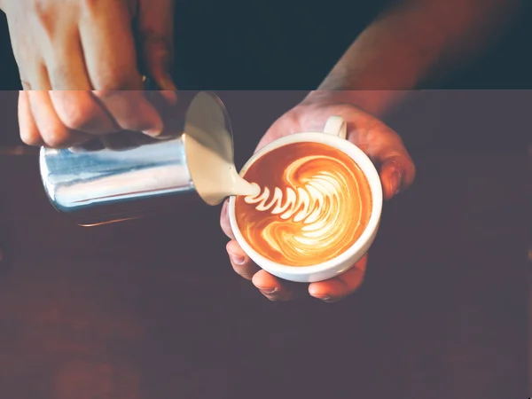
In the real world, how long is the stainless steel milk pitcher? Reply in plain English.
Answer: Looks like 11.6 centimetres.
How wide must the gripper open to fit around the white coffee cup? Reply in plain English.
Answer: Something like 9.4 centimetres.
Between the stainless steel milk pitcher at x=139, y=169 and the white coffee cup at x=353, y=251, what's the distance? Reply in plain English.
Answer: Best guess: 14.1 centimetres.
Depth of the white coffee cup from the viewer? Reply in plain English.
Answer: Somewhere near 48.6 centimetres.
